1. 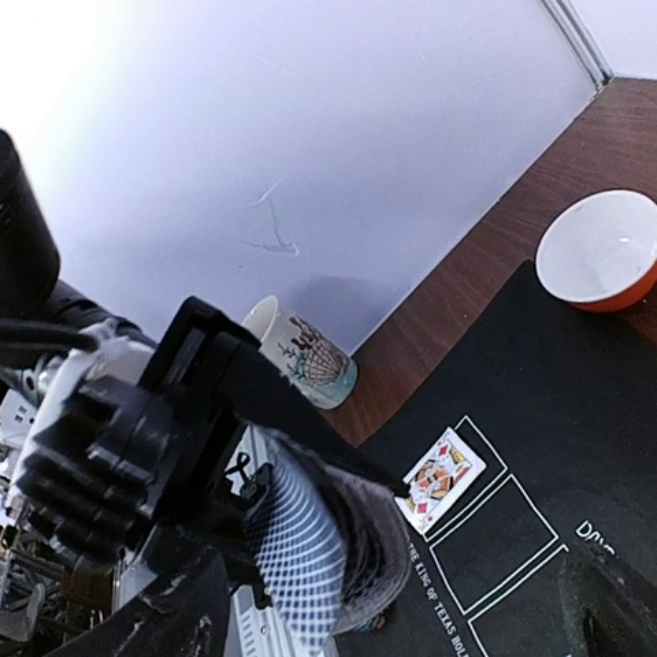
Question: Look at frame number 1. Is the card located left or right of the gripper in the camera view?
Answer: right

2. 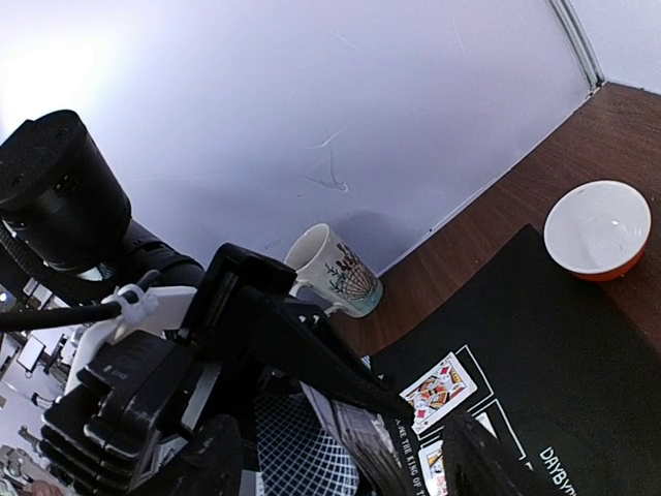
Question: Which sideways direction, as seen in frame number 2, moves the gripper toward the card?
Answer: right

